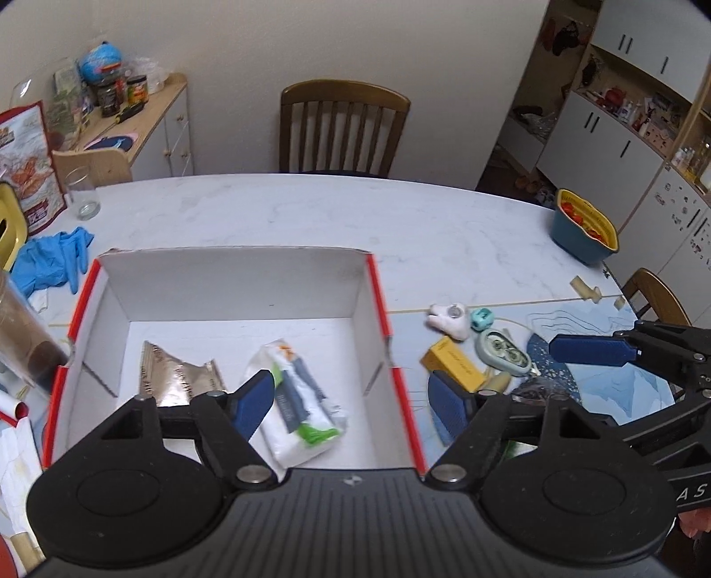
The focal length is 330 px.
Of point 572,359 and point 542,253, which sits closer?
point 572,359

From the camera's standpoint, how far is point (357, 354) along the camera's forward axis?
364 mm

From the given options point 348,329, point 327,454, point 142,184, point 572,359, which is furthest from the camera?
point 142,184

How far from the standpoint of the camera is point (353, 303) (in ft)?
1.223

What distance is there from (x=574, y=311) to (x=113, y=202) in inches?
32.70

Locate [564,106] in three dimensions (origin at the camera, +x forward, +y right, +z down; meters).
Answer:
(1.899, 1.671, -1.494)

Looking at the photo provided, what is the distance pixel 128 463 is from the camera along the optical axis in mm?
53

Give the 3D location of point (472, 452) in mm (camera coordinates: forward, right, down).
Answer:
(65, 27, 35)

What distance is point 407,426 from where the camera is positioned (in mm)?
224

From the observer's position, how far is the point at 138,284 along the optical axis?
0.295 meters

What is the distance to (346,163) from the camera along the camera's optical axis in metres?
1.214

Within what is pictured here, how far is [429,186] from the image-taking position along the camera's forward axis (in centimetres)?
62.7

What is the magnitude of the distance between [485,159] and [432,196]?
1002 mm

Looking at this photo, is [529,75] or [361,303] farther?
[529,75]

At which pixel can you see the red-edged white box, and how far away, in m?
(231, 285), 0.323 m

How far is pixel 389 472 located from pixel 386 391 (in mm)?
210

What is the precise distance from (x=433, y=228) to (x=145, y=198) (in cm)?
50.1

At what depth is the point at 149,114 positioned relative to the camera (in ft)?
2.109
